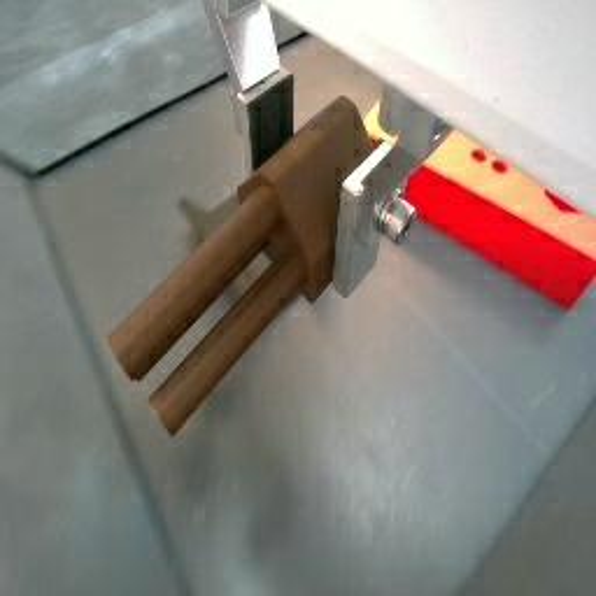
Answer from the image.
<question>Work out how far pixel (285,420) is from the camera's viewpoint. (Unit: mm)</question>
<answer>288 millimeters</answer>
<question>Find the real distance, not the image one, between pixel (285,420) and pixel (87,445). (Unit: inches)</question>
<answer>5.6 inches</answer>
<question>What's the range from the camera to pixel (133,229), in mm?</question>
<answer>384 millimeters</answer>
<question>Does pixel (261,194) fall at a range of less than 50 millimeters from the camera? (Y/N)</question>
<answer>N</answer>
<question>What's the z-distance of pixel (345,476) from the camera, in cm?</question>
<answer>26.7 centimeters</answer>
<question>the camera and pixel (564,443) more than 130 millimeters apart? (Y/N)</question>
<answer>Y</answer>
